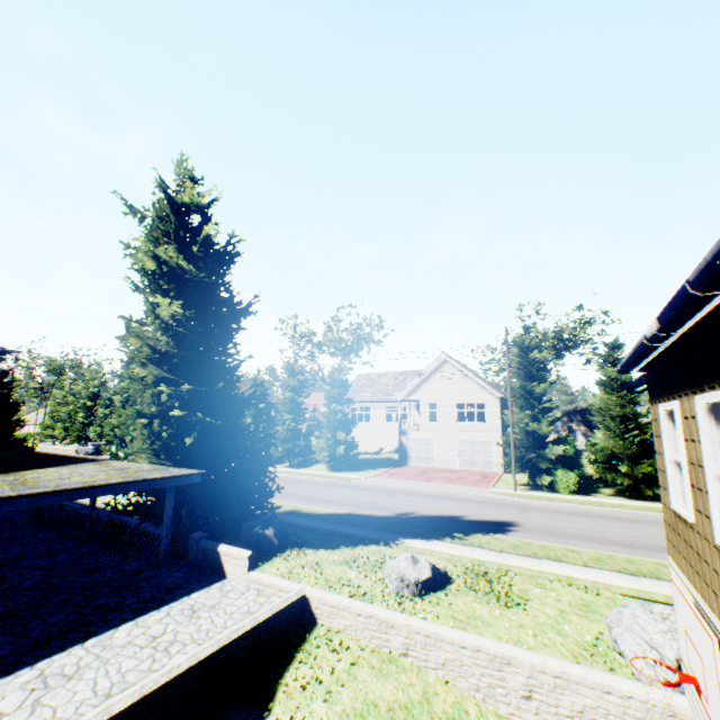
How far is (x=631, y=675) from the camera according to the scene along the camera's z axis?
304 inches

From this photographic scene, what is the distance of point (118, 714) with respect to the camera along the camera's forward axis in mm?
5574

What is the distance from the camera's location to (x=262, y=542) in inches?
525

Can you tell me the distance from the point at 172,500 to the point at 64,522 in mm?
7489

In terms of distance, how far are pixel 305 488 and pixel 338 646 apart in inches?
702

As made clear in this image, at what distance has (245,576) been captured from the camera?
1065 centimetres

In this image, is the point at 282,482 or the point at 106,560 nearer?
the point at 106,560

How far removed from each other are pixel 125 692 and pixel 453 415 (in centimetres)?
3208

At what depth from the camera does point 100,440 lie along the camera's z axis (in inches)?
2366

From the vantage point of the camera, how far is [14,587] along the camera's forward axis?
33.4 feet

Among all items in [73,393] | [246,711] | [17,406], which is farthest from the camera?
[73,393]

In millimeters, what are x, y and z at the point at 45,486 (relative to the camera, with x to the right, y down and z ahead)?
(-7956, 3203, 9109)

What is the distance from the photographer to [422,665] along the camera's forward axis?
786 cm

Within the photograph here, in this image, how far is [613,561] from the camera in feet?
40.8

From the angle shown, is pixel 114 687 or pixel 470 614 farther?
pixel 470 614

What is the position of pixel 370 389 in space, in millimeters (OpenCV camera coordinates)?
(1419, 3957, 47781)

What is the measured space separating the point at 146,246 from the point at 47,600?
11.2 meters

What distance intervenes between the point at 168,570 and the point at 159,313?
857 centimetres

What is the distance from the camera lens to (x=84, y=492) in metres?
9.66

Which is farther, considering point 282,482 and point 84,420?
point 84,420

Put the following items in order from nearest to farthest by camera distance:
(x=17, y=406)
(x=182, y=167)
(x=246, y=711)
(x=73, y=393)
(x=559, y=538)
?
(x=246, y=711)
(x=182, y=167)
(x=559, y=538)
(x=17, y=406)
(x=73, y=393)

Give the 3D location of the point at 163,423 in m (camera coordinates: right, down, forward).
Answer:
(-7.33, 2.37, 13.44)

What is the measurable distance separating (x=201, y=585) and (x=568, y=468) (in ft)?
81.2
